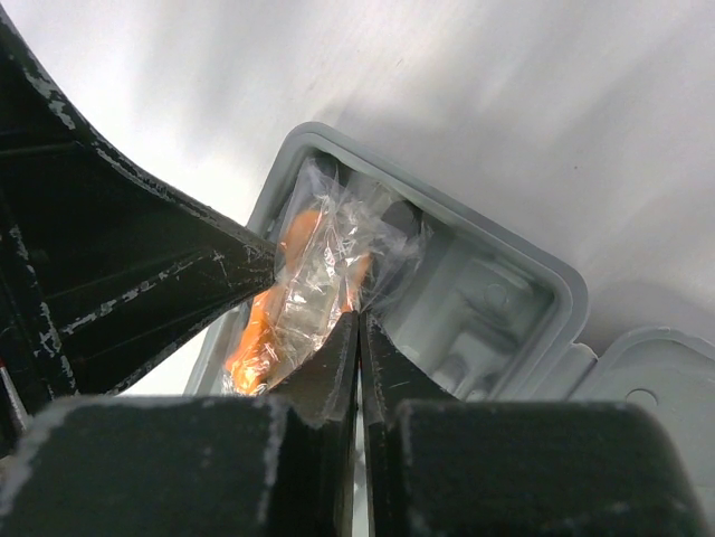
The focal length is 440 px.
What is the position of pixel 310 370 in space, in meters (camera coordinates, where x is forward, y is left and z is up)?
(0.096, 0.013, -0.019)

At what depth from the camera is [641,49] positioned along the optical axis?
13.6 centimetres

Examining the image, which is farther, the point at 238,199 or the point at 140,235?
the point at 238,199

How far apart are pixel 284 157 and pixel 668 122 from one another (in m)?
0.14

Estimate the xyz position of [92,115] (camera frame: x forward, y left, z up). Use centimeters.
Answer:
(26.0, 16.7, 10.1)

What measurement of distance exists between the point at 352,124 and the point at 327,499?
15.3cm

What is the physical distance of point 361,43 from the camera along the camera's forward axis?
177 millimetres

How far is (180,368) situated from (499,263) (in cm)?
18.1

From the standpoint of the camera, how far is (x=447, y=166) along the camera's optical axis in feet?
0.54

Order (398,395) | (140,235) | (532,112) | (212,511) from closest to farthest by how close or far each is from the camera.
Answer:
1. (212,511)
2. (398,395)
3. (140,235)
4. (532,112)

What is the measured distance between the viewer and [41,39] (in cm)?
27.4

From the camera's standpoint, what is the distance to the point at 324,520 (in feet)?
0.21

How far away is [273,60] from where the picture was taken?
0.20 meters

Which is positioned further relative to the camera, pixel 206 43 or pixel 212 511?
pixel 206 43

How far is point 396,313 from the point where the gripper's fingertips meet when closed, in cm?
2.7

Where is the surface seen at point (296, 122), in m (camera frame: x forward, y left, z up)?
(0.194, 0.033, 0.071)

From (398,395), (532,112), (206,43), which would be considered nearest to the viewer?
(398,395)

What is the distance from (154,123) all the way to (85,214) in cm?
15.6

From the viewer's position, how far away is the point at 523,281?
0.15 m

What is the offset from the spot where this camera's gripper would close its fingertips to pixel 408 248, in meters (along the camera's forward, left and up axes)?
(0.017, -0.015, 0.030)

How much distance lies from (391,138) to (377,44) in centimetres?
3.8

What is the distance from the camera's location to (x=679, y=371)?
0.440 feet

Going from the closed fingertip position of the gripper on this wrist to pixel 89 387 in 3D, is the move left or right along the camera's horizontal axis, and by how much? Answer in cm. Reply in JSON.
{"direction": "left", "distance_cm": 7.1}

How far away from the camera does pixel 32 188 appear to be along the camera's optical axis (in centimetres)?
9.0

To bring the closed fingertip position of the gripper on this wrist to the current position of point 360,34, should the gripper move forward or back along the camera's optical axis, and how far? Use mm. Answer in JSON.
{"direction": "forward", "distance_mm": 27}

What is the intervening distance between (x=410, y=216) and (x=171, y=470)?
0.14 meters

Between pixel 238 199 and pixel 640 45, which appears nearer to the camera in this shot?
pixel 640 45
